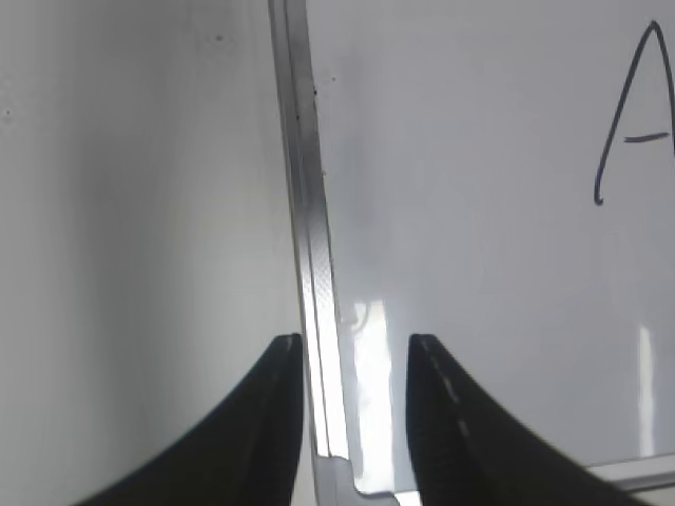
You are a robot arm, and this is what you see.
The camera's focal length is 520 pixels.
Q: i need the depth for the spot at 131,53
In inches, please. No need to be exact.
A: 10 inches.
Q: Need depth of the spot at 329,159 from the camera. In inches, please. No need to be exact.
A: 11 inches.
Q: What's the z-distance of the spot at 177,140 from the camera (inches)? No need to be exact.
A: 10 inches.
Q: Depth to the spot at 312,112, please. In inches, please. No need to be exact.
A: 11 inches.
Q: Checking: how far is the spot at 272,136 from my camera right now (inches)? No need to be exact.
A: 11 inches.
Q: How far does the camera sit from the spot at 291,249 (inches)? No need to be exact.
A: 11 inches.
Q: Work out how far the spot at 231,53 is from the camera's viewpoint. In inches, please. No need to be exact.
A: 10 inches.
